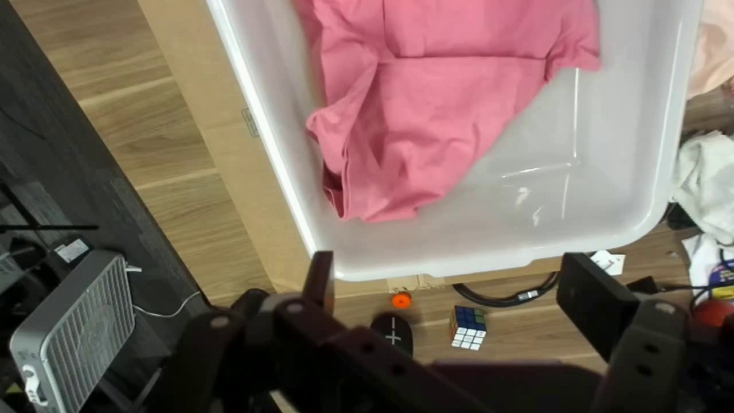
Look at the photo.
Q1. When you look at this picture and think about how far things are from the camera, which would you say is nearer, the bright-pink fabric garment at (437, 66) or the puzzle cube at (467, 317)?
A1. It looks like the bright-pink fabric garment is nearer.

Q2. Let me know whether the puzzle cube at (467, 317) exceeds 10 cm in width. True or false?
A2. false

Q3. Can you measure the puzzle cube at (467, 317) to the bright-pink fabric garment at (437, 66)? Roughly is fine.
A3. Somewhere around 63 cm.

